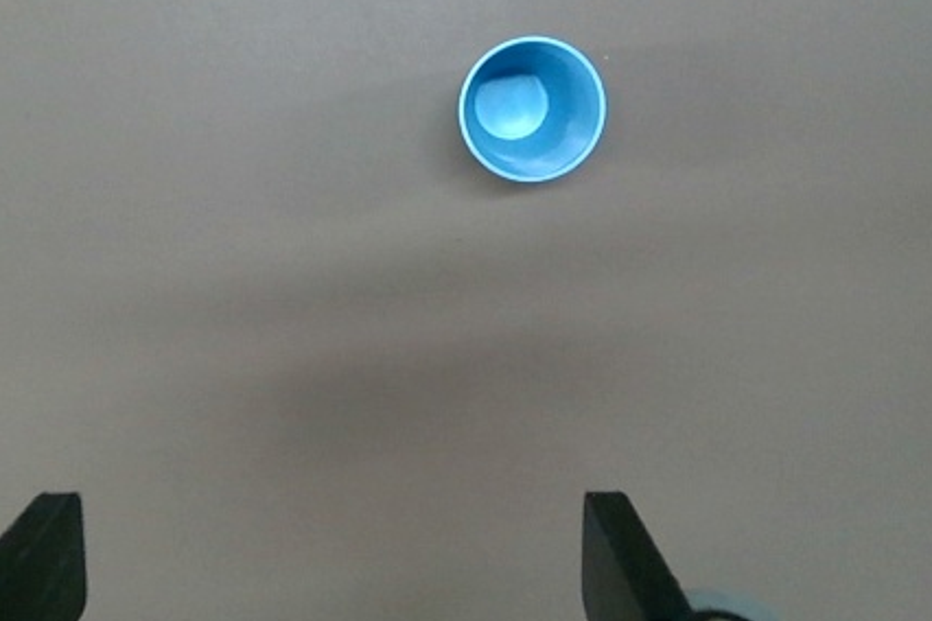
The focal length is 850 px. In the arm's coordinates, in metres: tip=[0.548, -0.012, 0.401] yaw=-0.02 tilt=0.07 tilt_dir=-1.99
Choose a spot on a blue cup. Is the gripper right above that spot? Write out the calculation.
Blue cup: at (530, 95)
Spot straight below the gripper: (392, 187)
Error right in the picture ~ 0.093 m
Error up in the picture ~ 0.061 m
Picture right, in the arm's axes = (cos(yaw), sin(yaw)) = (cos(-0.02), sin(-0.02)) = (1.000, -0.020)
Picture up, in the arm's axes = (-sin(yaw), cos(yaw)) = (0.020, 1.000)
Move = error right * picture right + error up * picture up = 0.093 * (1.000, -0.020) + 0.061 * (0.020, 1.000) = (0.094, 0.059) m
New position = tip + move = (0.548, -0.012) + (0.094, 0.059) = (0.642, 0.047) m
Distance to move = sqrt(0.094**2 + 0.059**2) = 0.111 m
Lined up (within 0.02 m)? 0.111 >= 0.02, so no
